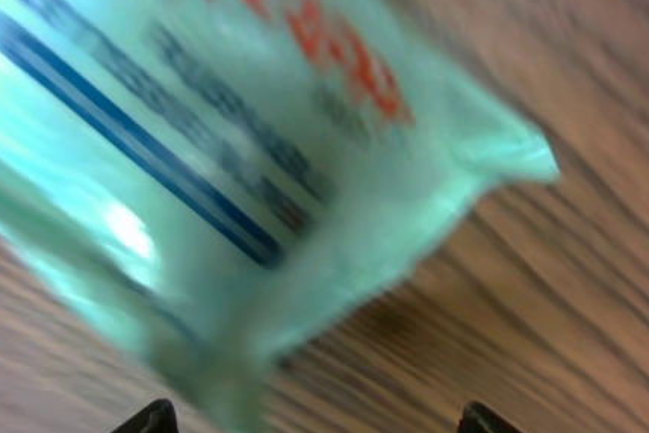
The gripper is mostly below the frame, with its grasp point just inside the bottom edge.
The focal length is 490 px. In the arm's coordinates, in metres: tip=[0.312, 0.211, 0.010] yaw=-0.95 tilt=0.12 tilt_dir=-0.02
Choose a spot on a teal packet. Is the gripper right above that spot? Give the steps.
Teal packet: at (217, 143)
Where the gripper would land: (308, 376)
Offset right in the picture: about -0.017 m
Offset up in the picture: about 0.053 m
Picture right, in the arm's axes = (cos(yaw), sin(yaw)) = (cos(-0.95), sin(-0.95)) = (0.582, -0.813)
Picture up, in the arm's axes = (-sin(yaw), cos(yaw)) = (0.813, 0.582)
Move = offset right * picture right + offset up * picture up = -0.017 * (0.582, -0.813) + 0.053 * (0.813, 0.582) = (0.033, 0.045) m
Target = tip + move = (0.312, 0.211) + (0.033, 0.045) = (0.345, 0.256) m
Length of the move = sqrt(0.033^2 + 0.045^2) = 0.056 m
Lined up (within 0.02 m)? 0.056 >= 0.02, so no
